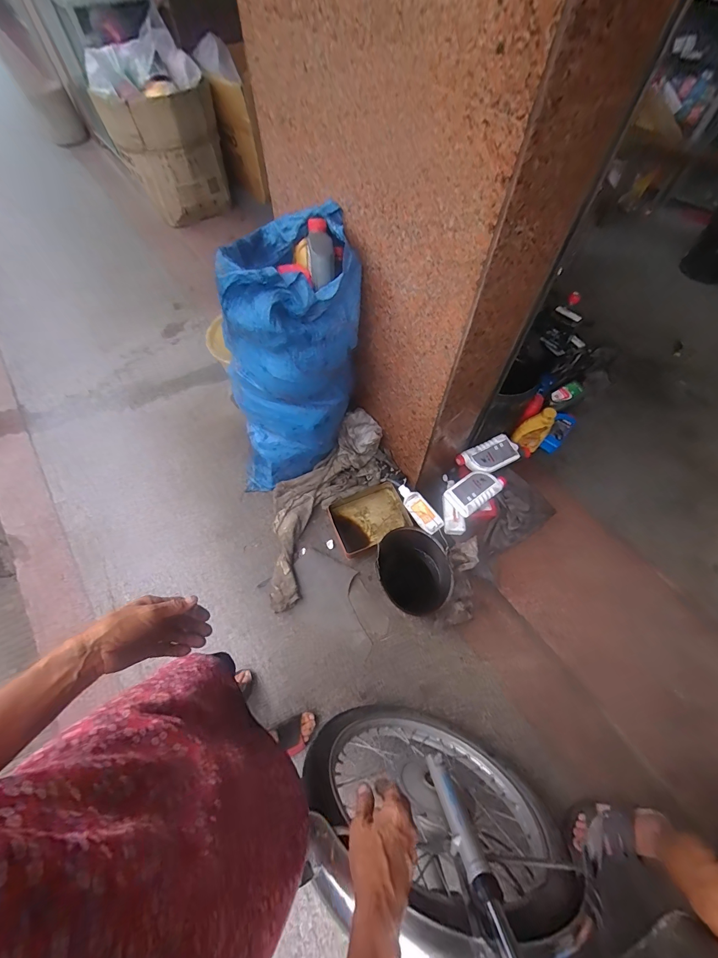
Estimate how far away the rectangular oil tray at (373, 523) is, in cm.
134.2
